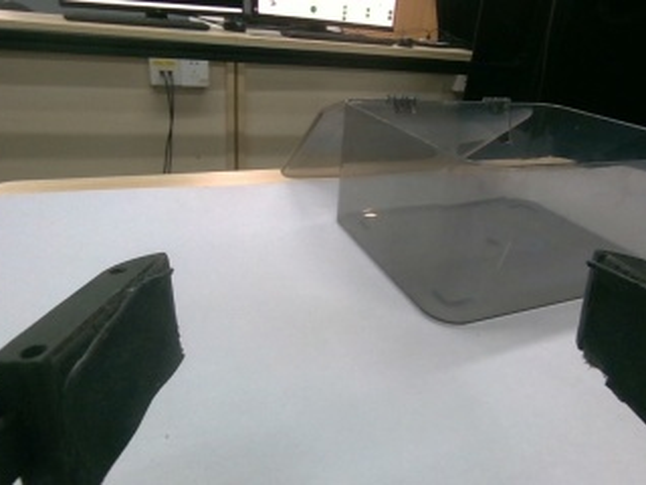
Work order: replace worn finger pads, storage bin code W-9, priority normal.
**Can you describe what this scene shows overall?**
Two dark gripper fingers reach over a white surface, with a see-through grey plastic container on the right. Behind it is a beige panel with a wall socket, and a desk with screens runs along the top.

**Tell me the distance from the camera to the box at [511, 217]. I need it in centimetres. Use a full sentence.**
From the lens, the box at [511, 217] is about 23.2 centimeters away.

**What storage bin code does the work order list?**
The storage bin code is W-9.

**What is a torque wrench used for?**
It is used to tighten a bolt or nut to a set amount of torque.

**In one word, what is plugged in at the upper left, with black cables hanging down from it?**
Socket

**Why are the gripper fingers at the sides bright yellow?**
They're not yellow; they're black.

